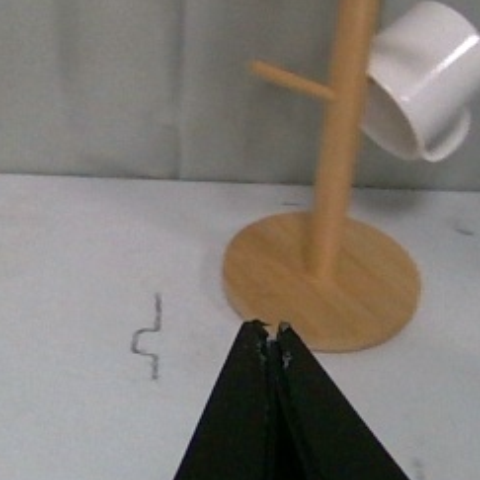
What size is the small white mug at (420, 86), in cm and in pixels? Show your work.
Actual size ≈ 9.0 cm
Edges: (391, 153), (453, 10)
Size in the image = √((453 − 391)² + (153 − 10)²) = 156 px
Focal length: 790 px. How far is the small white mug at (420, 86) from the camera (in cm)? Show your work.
Distance = focal length × actual size / size in the image = 790 × 9.0 / 156 = 45.6 cm
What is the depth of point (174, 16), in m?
0.516
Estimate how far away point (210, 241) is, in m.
0.553
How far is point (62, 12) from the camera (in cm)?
51.2
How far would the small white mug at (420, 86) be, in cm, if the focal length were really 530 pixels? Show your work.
Distance = focal length × actual size / size in the image = 530 × 9.0 / 156 = 30.6 cm
